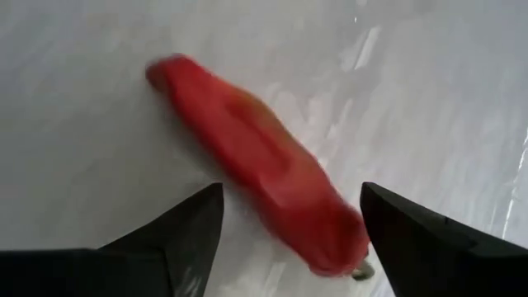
How much should the claw move across and up or down to aim at the red chili in cm? Format: JSON Positive means right and down.
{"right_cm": 0.6, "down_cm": 0.8}
Please tell me the depth of the red chili as seen from the camera. Use cm. Format: JSON
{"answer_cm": 11.0}
